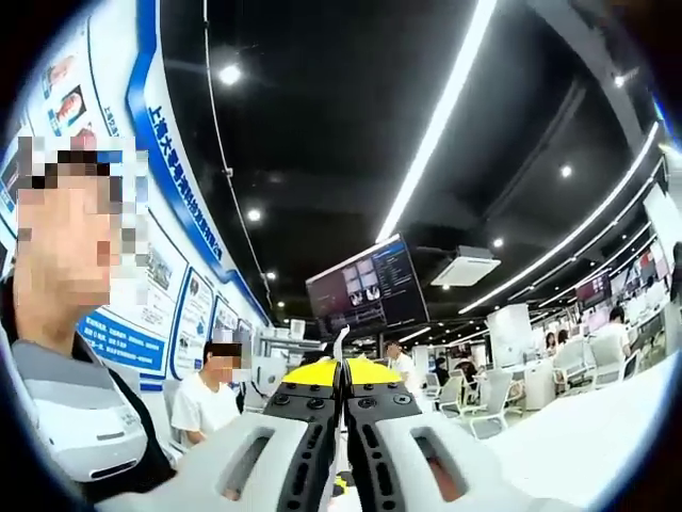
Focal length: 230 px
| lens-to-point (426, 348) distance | 5.29 m. |
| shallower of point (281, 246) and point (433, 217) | Point (433, 217). |
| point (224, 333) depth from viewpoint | 2.57 m. |
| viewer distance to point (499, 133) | 1.62 m. |
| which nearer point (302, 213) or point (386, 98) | Point (386, 98). |
